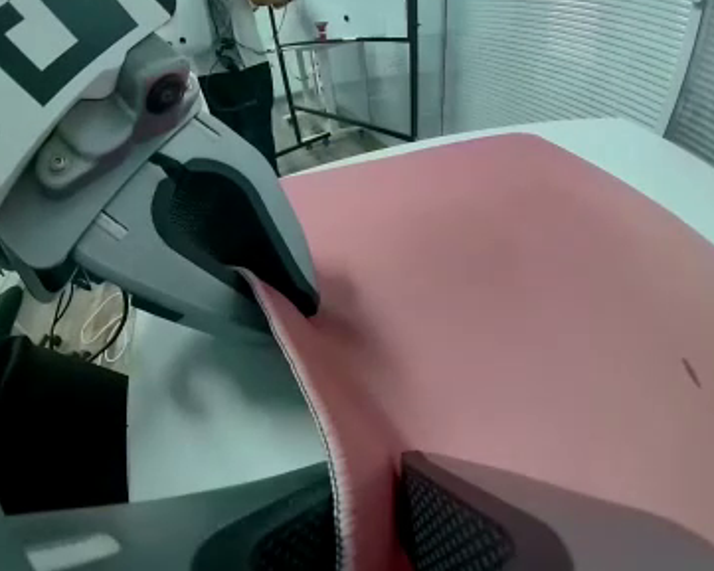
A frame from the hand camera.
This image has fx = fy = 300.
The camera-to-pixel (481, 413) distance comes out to 0.122 metres.
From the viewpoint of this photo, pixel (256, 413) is 0.139 metres away.
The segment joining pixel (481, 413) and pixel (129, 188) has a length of 0.172 metres.
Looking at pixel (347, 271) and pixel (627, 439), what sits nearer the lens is pixel (627, 439).
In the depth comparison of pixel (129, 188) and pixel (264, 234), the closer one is pixel (129, 188).
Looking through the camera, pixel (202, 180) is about 0.126 metres away.
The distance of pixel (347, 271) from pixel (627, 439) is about 0.184 metres.
